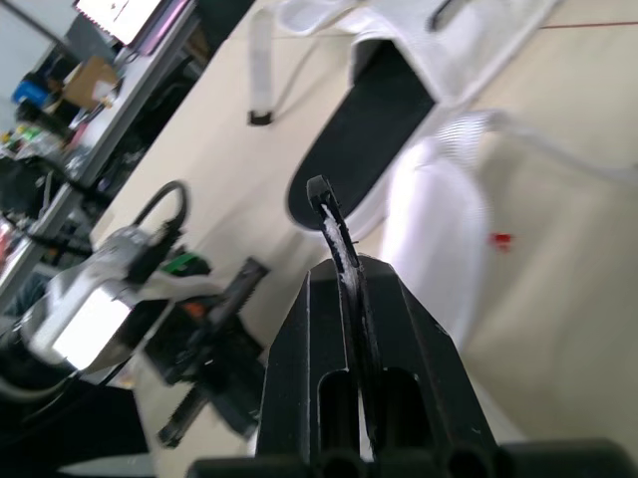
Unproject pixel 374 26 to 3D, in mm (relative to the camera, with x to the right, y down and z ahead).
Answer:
(32, -131, 235)

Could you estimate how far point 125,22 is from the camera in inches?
44.01

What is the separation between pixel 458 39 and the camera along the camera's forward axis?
0.217m

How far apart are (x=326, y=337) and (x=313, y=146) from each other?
22.9cm

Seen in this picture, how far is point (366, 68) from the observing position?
0.911ft

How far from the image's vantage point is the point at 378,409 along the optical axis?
0.213ft

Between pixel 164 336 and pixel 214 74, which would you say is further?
pixel 214 74

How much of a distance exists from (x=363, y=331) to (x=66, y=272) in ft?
0.879

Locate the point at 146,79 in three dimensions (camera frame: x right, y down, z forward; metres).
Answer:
(-0.474, -0.439, 1.038)

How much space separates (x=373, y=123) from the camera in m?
0.252

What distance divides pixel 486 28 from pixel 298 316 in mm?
225

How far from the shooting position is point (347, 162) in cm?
25.1

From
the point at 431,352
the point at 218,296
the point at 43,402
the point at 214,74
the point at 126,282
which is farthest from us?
the point at 214,74

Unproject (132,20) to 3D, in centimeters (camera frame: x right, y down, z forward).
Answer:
(-55.2, -64.4, 111.4)

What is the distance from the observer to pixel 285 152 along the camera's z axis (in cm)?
34.7

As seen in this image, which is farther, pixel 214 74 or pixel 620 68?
pixel 214 74

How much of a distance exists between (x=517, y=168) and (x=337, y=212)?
164 millimetres

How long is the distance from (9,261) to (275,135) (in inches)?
41.17

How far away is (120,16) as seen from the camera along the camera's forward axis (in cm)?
110.5

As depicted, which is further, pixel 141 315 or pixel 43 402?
pixel 43 402

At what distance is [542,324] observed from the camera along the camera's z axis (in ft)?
0.545

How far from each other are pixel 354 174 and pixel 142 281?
0.135 meters

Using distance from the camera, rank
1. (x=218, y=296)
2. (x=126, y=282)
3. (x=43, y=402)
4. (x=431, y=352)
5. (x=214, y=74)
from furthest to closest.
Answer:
(x=214, y=74) > (x=43, y=402) > (x=218, y=296) > (x=126, y=282) > (x=431, y=352)
